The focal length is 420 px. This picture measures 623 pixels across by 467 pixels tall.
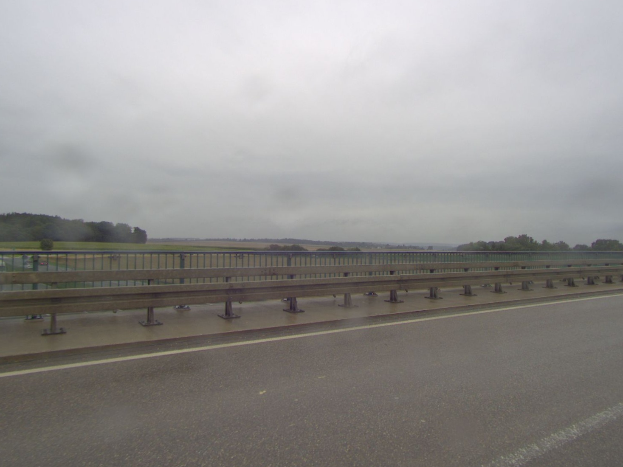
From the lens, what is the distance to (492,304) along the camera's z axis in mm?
9540

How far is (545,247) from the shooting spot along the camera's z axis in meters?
15.0

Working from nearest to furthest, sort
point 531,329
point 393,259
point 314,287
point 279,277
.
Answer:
point 531,329
point 314,287
point 279,277
point 393,259

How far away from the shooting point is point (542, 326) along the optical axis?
7.18 m

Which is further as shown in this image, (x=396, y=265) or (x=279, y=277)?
(x=396, y=265)

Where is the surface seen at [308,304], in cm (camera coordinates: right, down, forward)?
(-7, 132, 814)

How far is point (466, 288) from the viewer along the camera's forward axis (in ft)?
35.9

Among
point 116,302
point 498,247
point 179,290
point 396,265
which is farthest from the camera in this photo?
point 498,247

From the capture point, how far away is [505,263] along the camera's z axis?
535 inches

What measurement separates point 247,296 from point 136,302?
182cm

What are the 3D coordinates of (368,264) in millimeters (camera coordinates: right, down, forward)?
(1192, 635, 8955)

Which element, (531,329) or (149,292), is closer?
(149,292)

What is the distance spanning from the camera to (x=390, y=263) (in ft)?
30.6

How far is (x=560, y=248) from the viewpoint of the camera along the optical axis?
1578 cm

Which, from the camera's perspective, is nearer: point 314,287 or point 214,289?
point 214,289

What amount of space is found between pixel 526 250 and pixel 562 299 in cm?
414

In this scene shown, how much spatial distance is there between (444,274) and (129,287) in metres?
7.18

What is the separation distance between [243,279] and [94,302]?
3.10 meters

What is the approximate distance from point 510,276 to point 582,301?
1761 millimetres

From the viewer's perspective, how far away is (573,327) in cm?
718

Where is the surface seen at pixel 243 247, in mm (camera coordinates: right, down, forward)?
(-1316, 257, 7954)

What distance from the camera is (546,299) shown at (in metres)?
10.4

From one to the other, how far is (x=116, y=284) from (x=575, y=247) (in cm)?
1616
